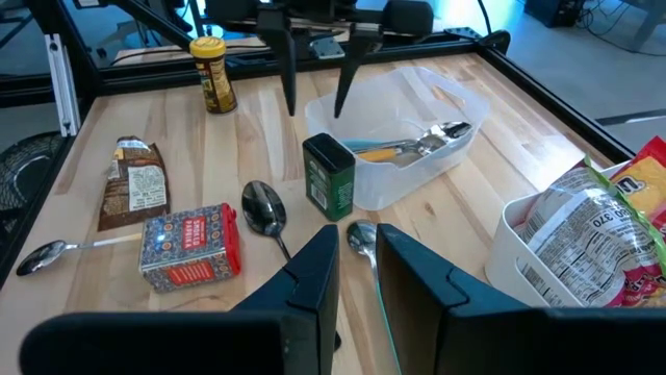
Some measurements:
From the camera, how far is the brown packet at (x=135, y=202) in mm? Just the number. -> 394
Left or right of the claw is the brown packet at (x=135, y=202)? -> left
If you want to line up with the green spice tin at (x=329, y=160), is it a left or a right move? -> left
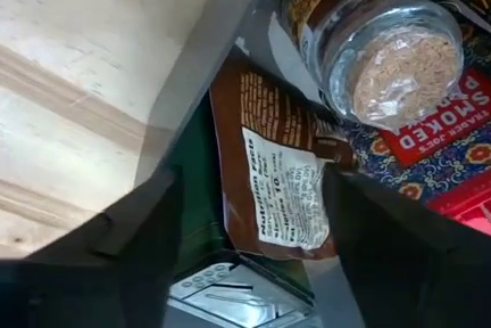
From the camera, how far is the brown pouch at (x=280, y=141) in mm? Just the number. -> 146
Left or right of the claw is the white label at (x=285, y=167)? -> right
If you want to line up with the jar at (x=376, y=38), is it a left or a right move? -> right
